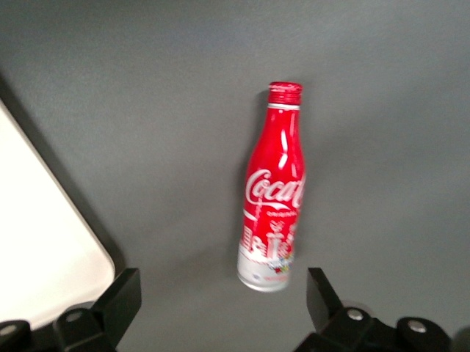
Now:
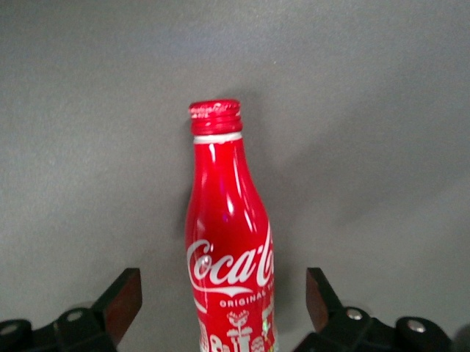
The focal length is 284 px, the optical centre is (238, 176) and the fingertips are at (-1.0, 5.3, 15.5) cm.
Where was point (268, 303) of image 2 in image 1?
[295, 221]
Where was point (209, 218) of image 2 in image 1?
[272, 156]
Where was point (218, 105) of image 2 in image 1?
[291, 85]
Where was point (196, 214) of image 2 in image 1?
[262, 152]
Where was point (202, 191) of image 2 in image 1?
[268, 139]
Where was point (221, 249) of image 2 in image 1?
[276, 177]
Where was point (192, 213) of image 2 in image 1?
[258, 152]
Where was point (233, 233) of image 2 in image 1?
[285, 168]
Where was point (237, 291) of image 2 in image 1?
[280, 206]
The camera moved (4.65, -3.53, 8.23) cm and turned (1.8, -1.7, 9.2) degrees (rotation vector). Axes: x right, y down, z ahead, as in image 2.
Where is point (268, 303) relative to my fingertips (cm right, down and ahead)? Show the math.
Same point in image 1: (295, 221)
Lens distortion: small
Without the rotation = (295, 221) rotated by (-1.8, 1.7, -9.2) degrees = (311, 220)
Shift in y = 220 - 303 = -83 px
Pixels from centre = 220 - 176 = 44 px
Depth = (focal length · move down - pixels from centre · move ahead) / shift = (284 · (-3.53) - 44 · 8.23) / (-83) = (-1002.52 - 362.12) / (-83) = -1364.64 / (-83) = 16.4 cm
Right of the camera = (x - centre x) · depth / focal length = (268 - 238) · 16.4 / 284 = 1.7 cm
Down from the camera = (y - centre y) · depth / focal length = (303 - 176) · 16.4 / 284 = 7.3 cm
From the fingertips = (right, down, depth) - fingertips = (1.7, 7.3, 16.4) - (-1.0, 5.3, 15.5) = (2.7, 2.0, 0.9) cm
Between the fingers? no
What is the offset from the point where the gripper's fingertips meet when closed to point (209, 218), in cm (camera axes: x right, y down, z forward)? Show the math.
Same point in image 1: (272, 156)
Lens distortion: small
Without the rotation = (272, 156) rotated by (-1.8, 1.7, -9.2) degrees = (278, 159)
Shift in x = 278 - 209 = 69 px
Pixels from centre = 278 - 238 = 40 px
Depth = (focal length · move right - pixels from centre · move ahead) / shift = (284 · 4.65 - 40 · 8.23) / 69 = (1320.6 - 329.2) / 69 = 991.4 / 69 = 14.4 cm
Right of the camera = (x - centre x) · depth / focal length = (209 - 238) · 14.4 / 284 = -1.5 cm
Down from the camera = (y - centre y) · depth / focal length = (218 - 176) · 14.4 / 284 = 2.1 cm
From the fingertips = (right, down, depth) - fingertips = (-1.5, 2.1, 14.4) - (-1.0, 5.3, 15.5) = (-0.5, -3.2, -1.1) cm
Between the fingers? no
